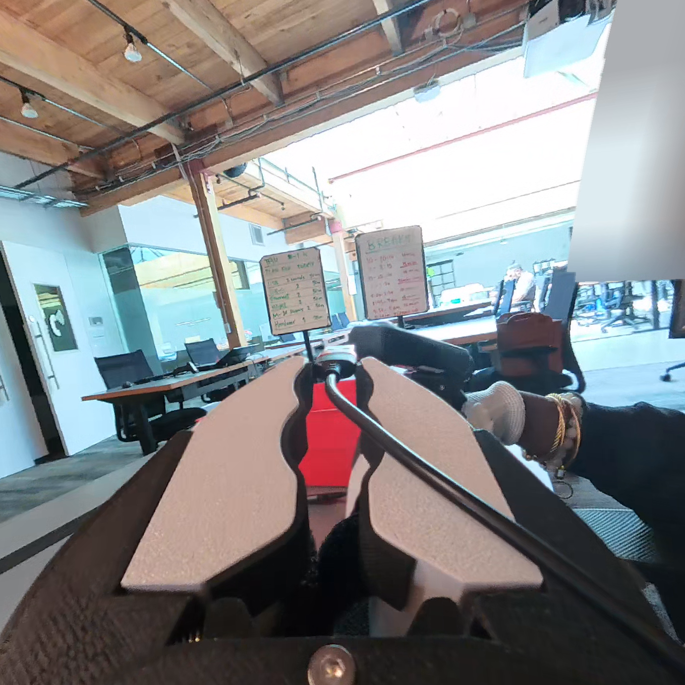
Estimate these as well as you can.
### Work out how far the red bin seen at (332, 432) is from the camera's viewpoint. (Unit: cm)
around 46.5 centimetres

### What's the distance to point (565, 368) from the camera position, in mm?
around 2102 millimetres

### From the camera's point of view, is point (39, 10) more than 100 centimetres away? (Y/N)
Y

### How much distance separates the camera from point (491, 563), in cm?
around 6.2 centimetres

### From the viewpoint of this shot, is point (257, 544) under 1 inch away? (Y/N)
N

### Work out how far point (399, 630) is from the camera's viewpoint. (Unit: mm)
around 145 millimetres

